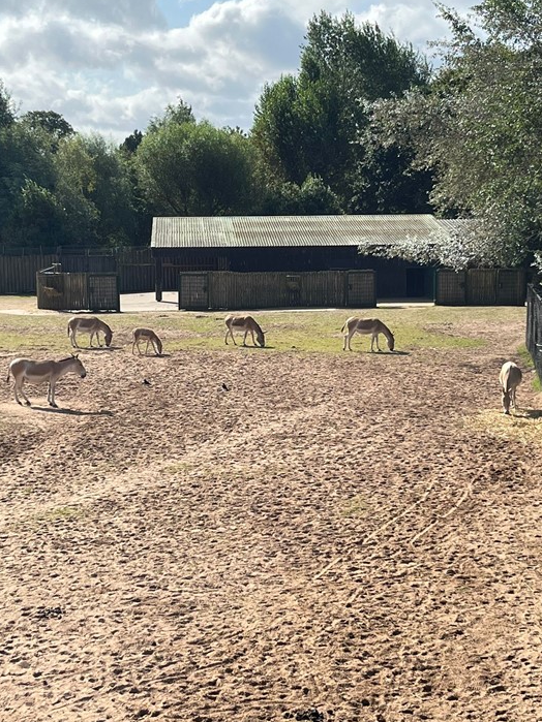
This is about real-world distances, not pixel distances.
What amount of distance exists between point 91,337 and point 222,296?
15.8m

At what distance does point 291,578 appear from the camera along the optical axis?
10.8 meters

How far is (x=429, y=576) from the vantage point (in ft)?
35.6

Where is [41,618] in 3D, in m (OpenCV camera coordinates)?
(-2.27, 2.56, 9.66)

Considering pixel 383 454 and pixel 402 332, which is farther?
pixel 402 332

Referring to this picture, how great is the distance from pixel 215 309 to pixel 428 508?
32336mm

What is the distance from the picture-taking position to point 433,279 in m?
51.7

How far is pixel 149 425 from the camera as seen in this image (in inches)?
739

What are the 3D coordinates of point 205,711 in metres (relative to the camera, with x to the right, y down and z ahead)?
(-0.53, 2.82, 7.84)

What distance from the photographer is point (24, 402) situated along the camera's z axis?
2068 cm

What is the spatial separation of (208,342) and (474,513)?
62.9ft

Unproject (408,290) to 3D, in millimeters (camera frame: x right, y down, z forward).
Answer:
(7686, -3944, 55132)

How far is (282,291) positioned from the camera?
153ft

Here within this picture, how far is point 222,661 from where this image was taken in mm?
8731

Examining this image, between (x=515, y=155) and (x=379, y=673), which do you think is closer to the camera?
(x=379, y=673)

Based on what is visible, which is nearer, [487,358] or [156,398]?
[156,398]

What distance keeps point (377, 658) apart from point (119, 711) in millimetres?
2400

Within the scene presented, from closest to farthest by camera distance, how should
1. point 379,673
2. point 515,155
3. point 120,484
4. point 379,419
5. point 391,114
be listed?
1. point 379,673
2. point 120,484
3. point 379,419
4. point 515,155
5. point 391,114

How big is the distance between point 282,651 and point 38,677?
219 cm

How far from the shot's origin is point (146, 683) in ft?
27.2

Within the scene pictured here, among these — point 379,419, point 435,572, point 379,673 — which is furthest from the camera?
point 379,419

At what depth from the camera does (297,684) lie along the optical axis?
832 cm

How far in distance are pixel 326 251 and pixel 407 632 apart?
44.4 metres
